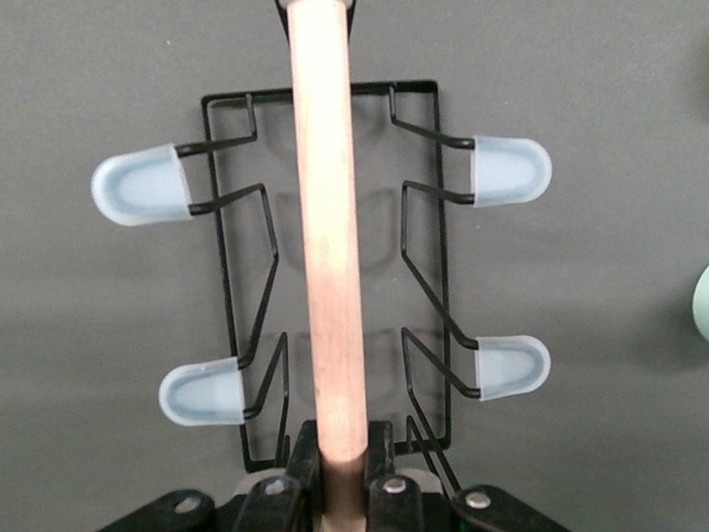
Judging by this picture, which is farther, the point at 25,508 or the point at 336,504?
the point at 25,508

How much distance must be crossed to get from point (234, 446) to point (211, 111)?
0.681ft

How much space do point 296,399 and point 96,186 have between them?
8.39 inches

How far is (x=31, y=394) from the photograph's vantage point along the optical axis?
31.2 centimetres

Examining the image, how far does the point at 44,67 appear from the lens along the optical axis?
11.18 inches

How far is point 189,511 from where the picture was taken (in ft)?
0.355

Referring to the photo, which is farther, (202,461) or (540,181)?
(202,461)

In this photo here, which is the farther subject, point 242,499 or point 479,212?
point 479,212

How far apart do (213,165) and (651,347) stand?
0.306 metres

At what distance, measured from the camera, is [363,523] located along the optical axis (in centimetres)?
13.7

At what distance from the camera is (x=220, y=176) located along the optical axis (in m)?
0.298

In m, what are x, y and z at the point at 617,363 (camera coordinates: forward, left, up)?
(0.327, -0.178, -0.066)

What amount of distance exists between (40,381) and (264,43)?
0.796 feet

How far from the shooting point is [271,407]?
32.2 centimetres

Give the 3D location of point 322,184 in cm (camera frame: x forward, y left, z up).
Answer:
(12.1, 0.8, 2.0)

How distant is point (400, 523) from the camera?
0.318 feet

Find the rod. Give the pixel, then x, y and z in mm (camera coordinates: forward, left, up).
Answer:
(326, 226), at (123, 7, 10)

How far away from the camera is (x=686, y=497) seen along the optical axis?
0.344 metres
